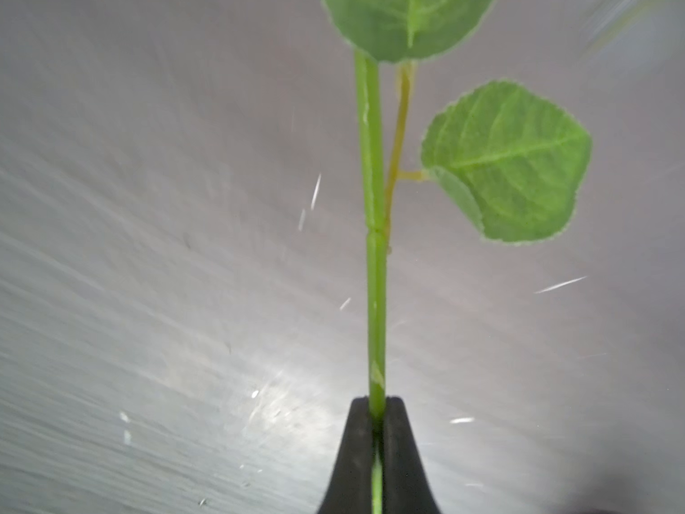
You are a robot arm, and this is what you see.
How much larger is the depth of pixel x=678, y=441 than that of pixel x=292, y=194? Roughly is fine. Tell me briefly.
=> By about 5 centimeters.
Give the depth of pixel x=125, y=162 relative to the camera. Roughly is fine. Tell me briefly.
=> Estimated at 18 centimeters.
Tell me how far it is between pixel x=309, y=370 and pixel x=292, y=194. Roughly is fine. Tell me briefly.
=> Close to 11 centimeters.
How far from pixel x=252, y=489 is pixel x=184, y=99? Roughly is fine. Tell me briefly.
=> Somewhere around 23 centimeters.
